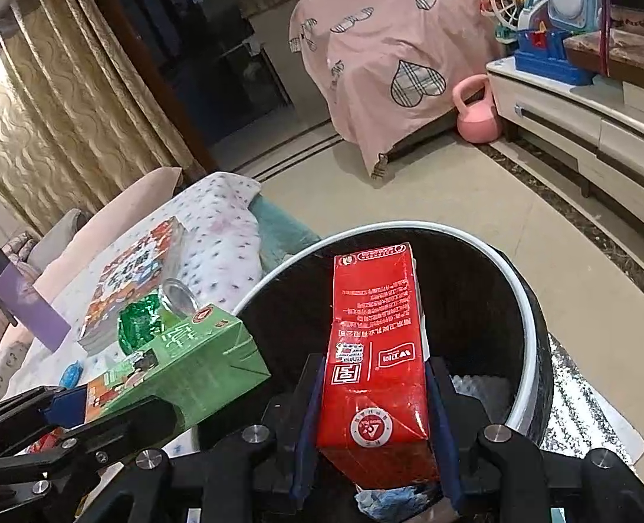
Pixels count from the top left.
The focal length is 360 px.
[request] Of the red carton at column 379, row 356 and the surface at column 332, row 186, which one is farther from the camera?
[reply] I'd go with the surface at column 332, row 186.
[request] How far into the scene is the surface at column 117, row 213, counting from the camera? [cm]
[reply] Somewhere near 166.2 cm.
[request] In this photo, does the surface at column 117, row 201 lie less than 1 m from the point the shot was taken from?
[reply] No
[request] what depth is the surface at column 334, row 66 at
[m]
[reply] The camera is 1.331 m from the surface at column 334, row 66.
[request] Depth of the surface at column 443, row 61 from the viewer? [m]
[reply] The depth is 1.101 m.
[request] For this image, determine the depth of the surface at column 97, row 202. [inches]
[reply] About 86.7 in from the camera.
